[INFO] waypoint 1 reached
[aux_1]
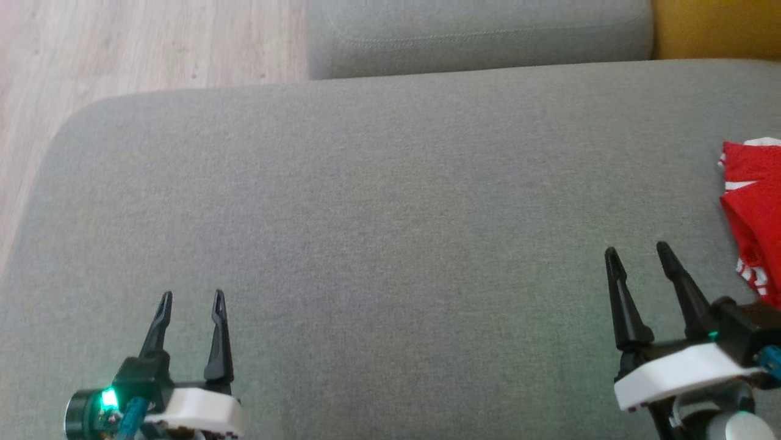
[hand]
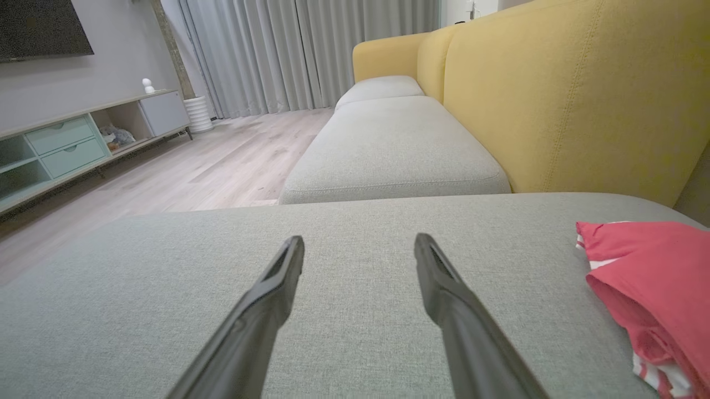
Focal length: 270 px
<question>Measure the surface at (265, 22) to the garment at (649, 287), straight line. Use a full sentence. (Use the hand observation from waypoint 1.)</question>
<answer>The vector from the surface at (265, 22) to the garment at (649, 287) has a length of 3957 mm.</answer>
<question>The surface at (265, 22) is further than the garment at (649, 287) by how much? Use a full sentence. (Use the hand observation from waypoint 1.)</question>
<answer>How much farther the surface at (265, 22) is than the garment at (649, 287) from the camera: 2907 mm.</answer>
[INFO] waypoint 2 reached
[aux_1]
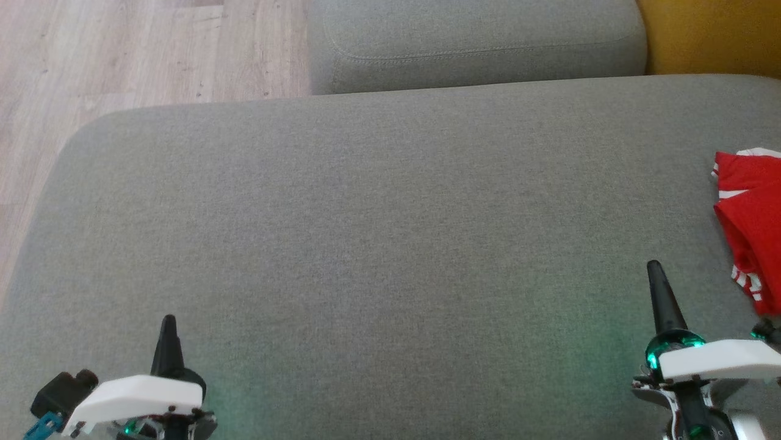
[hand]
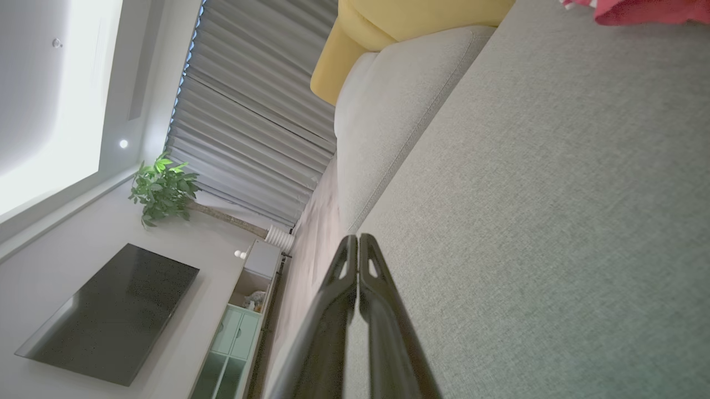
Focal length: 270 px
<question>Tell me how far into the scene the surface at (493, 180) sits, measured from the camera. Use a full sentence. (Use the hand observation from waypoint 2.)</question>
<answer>The camera is separated from the surface at (493, 180) by 215 mm.</answer>
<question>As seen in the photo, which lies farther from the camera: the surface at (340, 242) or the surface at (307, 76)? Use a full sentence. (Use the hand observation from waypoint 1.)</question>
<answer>Of the two, the surface at (340, 242) and the surface at (307, 76), the farther is the surface at (307, 76).</answer>
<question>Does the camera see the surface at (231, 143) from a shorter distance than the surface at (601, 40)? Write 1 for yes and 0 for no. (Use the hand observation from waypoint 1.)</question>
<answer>0</answer>
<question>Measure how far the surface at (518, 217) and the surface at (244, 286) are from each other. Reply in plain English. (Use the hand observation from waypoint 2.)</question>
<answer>Straight-line distance, the surface at (518, 217) to the surface at (244, 286): 3058 mm.</answer>
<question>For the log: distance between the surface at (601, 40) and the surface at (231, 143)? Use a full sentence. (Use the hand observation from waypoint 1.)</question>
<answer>The distance from the surface at (601, 40) to the surface at (231, 143) is 2579 mm.</answer>
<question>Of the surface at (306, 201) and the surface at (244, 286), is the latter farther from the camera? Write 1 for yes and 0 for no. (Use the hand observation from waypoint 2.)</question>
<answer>0</answer>
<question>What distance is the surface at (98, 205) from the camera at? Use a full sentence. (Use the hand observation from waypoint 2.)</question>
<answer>The image puts the surface at (98, 205) at a depth of 2827 mm.</answer>
